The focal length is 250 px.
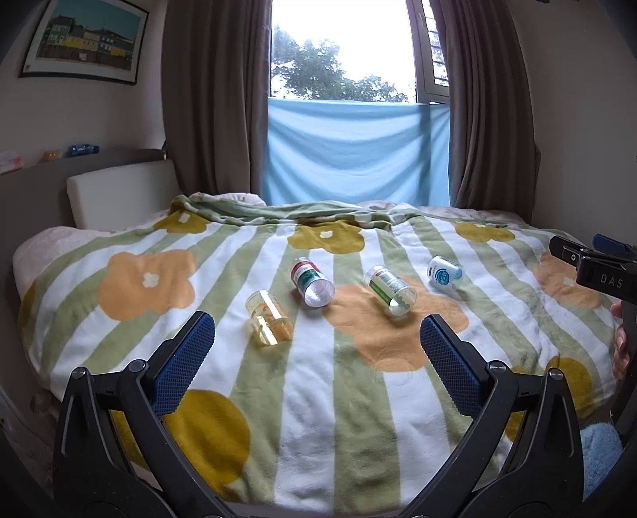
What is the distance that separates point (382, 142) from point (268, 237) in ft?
2.790

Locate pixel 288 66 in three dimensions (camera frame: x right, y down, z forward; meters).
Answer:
(-0.160, -1.028, 1.099)

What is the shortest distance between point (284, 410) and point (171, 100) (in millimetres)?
1471

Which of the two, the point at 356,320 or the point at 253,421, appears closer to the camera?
the point at 253,421

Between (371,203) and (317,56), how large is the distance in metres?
0.913

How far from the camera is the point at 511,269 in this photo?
548mm

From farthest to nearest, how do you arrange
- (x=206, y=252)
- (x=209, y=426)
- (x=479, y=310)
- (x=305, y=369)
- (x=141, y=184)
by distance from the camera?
(x=141, y=184), (x=206, y=252), (x=479, y=310), (x=305, y=369), (x=209, y=426)

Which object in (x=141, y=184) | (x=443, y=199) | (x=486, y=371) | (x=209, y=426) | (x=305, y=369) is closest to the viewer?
(x=486, y=371)

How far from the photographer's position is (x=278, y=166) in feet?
4.085

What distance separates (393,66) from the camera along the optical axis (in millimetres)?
1075

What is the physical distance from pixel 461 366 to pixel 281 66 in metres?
1.508

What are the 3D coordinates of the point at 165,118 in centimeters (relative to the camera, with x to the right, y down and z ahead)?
(-83.6, -72.5, 102.4)

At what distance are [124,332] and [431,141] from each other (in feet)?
5.019

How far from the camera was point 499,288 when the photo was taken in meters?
0.497

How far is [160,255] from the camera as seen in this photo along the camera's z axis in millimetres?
568

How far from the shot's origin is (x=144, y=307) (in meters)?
0.396

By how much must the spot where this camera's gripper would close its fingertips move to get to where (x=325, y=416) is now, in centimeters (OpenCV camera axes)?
(1.2, 17.9, 13.1)

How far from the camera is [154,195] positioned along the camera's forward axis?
944mm

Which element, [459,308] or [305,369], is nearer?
[305,369]

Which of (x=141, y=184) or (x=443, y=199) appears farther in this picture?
(x=443, y=199)

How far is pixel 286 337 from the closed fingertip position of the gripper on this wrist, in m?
0.286

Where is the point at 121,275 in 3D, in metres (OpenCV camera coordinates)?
(-0.445, 0.058, 0.428)

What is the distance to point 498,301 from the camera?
45.0 centimetres

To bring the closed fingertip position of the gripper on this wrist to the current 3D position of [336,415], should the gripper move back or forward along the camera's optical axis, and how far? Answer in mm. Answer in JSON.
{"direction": "forward", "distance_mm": 132}

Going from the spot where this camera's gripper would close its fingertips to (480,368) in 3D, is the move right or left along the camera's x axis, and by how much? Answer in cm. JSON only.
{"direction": "right", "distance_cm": 5.8}

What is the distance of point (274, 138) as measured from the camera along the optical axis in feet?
3.915

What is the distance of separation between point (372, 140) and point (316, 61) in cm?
57.4
